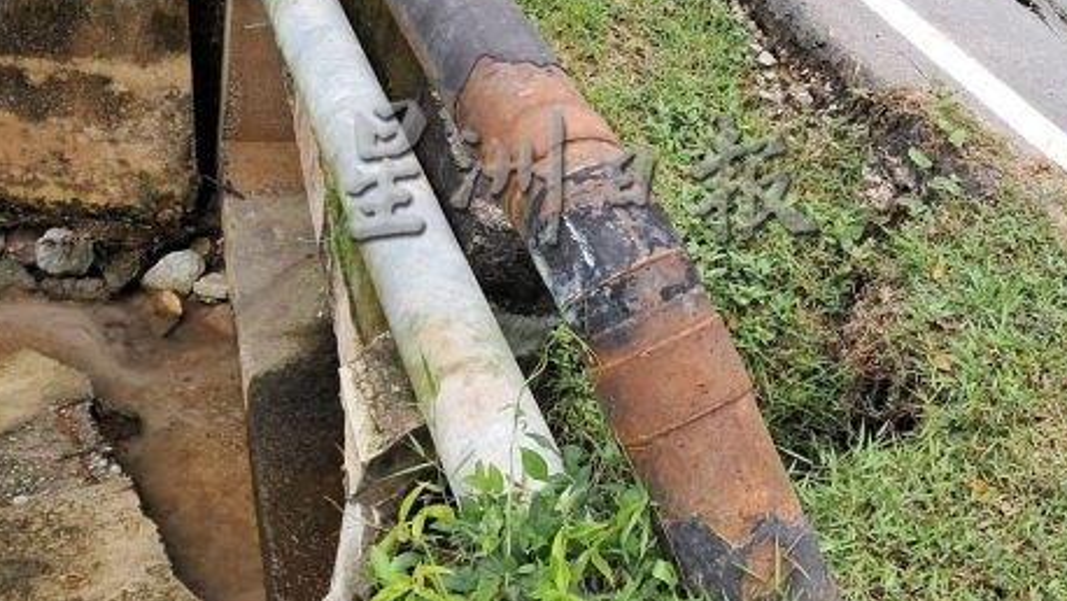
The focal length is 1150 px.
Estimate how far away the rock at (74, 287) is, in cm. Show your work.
Edges: (40, 290), (107, 288)
Physical size ~ 30.7 cm
Size in the image = sqrt((107 - 40)**2 + (290 - 288)**2) = 67 px
Depth = focal length * physical size / size in the image = 1150 * 30.7 / 67 = 526.9 cm
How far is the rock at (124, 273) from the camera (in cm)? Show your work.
Edges: (104, 285), (144, 254)
Physical size ~ 23.5 cm
Size in the image = sqrt((144 - 104)**2 + (285 - 254)**2) = 51 px
Depth = focal length * physical size / size in the image = 1150 * 23.5 / 51 = 529.9 cm
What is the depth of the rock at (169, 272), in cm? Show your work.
Edges: (145, 273), (204, 272)
Physical size ~ 27.5 cm
Size in the image = sqrt((204 - 145)**2 + (273 - 272)**2) = 59 px
Depth = focal length * physical size / size in the image = 1150 * 27.5 / 59 = 536.0 cm
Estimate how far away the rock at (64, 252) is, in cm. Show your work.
Edges: (33, 252), (94, 252)
Physical size ~ 27.8 cm
Size in the image = 94 - 33 = 61 px
Depth = focal length * physical size / size in the image = 1150 * 27.8 / 61 = 524.1 cm
